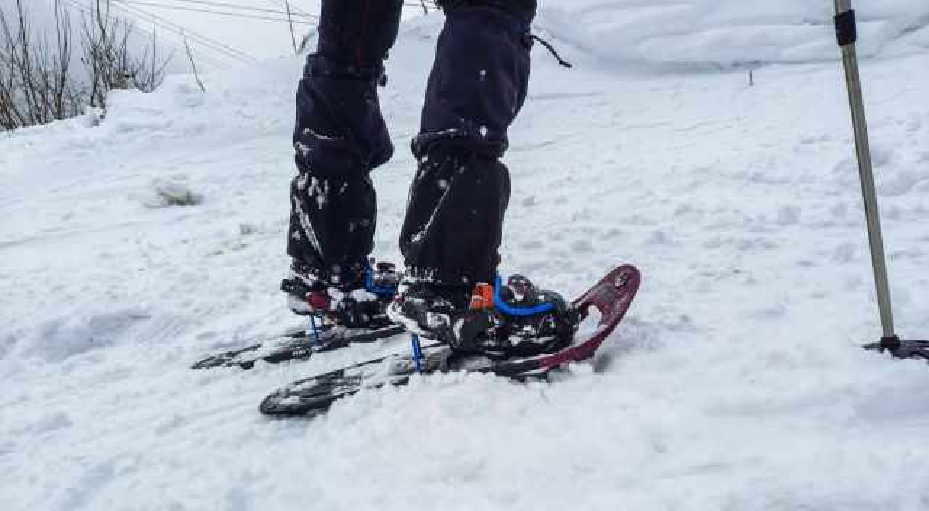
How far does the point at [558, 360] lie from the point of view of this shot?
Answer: Around 113.3 cm.
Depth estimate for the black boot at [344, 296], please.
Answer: Around 142.2 cm.
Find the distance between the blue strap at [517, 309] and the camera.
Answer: Around 116.5 cm.
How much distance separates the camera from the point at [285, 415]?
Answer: Around 115.8 cm.
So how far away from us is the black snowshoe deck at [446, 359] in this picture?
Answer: Around 119.8 cm.
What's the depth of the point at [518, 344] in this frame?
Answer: Around 116.1 cm.
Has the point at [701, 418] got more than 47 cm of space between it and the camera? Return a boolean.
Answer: True
